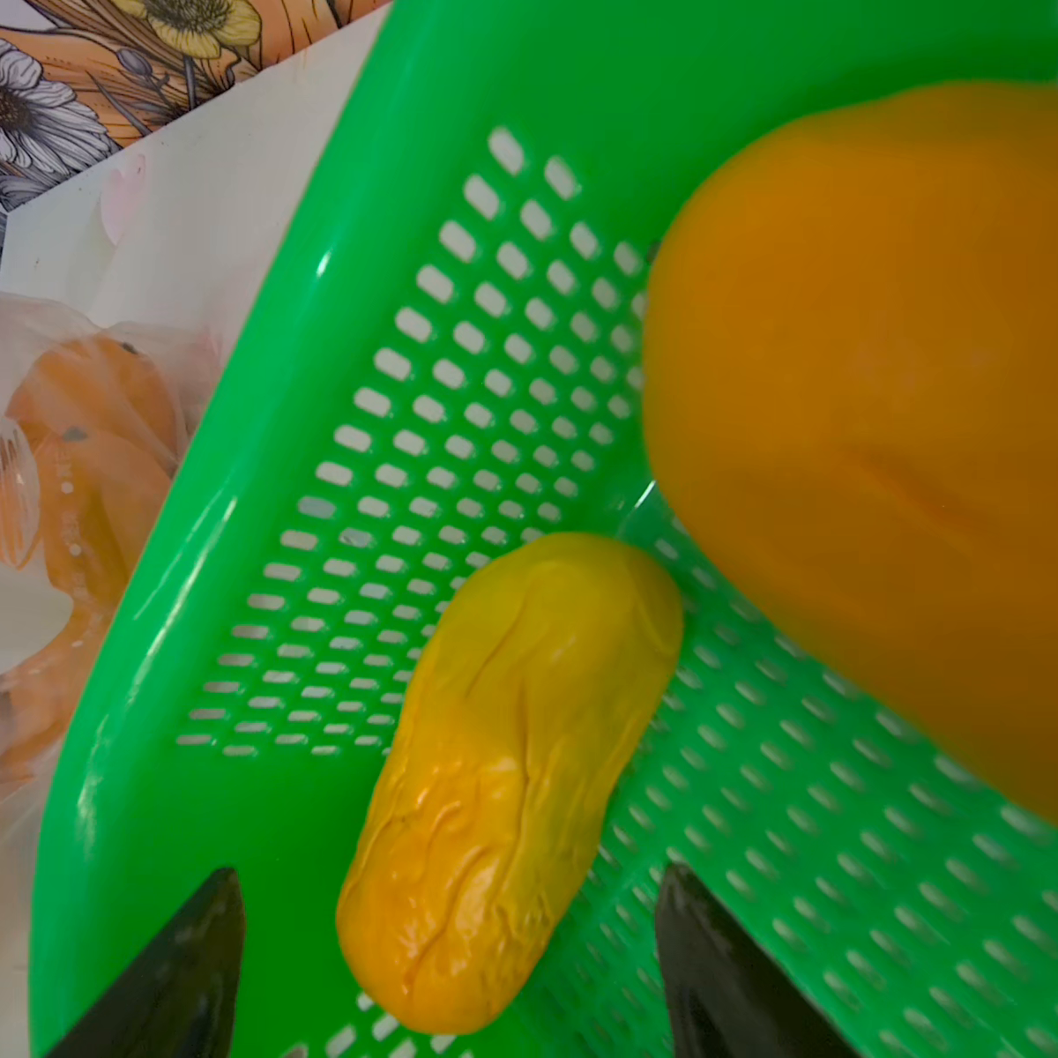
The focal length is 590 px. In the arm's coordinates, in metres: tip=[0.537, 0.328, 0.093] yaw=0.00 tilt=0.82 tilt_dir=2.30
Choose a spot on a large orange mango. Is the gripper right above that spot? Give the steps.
Large orange mango: at (978, 324)
Going straight down, the gripper lands at: (545, 835)
Error right in the picture ≈ 0.069 m
Error up in the picture ≈ 0.071 m
Picture right, in the arm's axes = (cos(yaw), sin(yaw)) = (cos(0.00), sin(0.00)) = (1.000, 0.000)
Picture up, in the arm's axes = (-sin(yaw), cos(yaw)) = (0.000, 1.000)
Move = error right × picture right + error up × picture up = 0.069 × (1.000, 0.000) + 0.071 × (0.000, 1.000) = (0.069, 0.071) m
Goal = tip + move = (0.537, 0.328) + (0.069, 0.071) = (0.606, 0.399) m
Length of the move = √(0.069² + 0.071²) = 0.099 m
Lined up (within 0.02 m)? 0.099 ≥ 0.02, so no
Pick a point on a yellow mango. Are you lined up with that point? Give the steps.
Yellow mango: at (548, 659)
Going straight down, the gripper lands at: (545, 835)
Error right in the picture ≈ 0.003 m
Error up in the picture ≈ 0.033 m
Picture right, in the arm's axes = (cos(yaw), sin(yaw)) = (cos(0.00), sin(0.00)) = (1.000, 0.000)
Picture up, in the arm's axes = (-sin(yaw), cos(yaw)) = (0.000, 1.000)
Move = error right × picture right + error up × picture up = 0.003 × (1.000, 0.000) + 0.033 × (0.000, 1.000) = (0.003, 0.033) m
Goal = tip + move = (0.537, 0.328) + (0.003, 0.033) = (0.540, 0.361) m
Length of the move = √(0.003² + 0.033²) = 0.033 m
Lined up (within 0.02 m)? 0.033 ≥ 0.02, so no
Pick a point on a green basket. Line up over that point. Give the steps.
Green basket: at (425, 416)
Going straight down, the gripper lands at: (545, 835)
Error right in the picture ≈ -0.013 m
Error up in the picture ≈ 0.078 m
Picture right, in the arm's axes = (cos(yaw), sin(yaw)) = (cos(0.00), sin(0.00)) = (1.000, 0.000)
Picture up, in the arm's axes = (-sin(yaw), cos(yaw)) = (0.000, 1.000)
Move = error right × picture right + error up × picture up = -0.013 × (1.000, 0.000) + 0.078 × (0.000, 1.000) = (-0.013, 0.078) m
Goal = tip + move = (0.537, 0.328) + (-0.013, 0.078) = (0.524, 0.406) m
Length of the move = √((-0.013)² + 0.078²) = 0.079 m
Lined up already (within 0.02 m)? 0.079 ≥ 0.02, so no
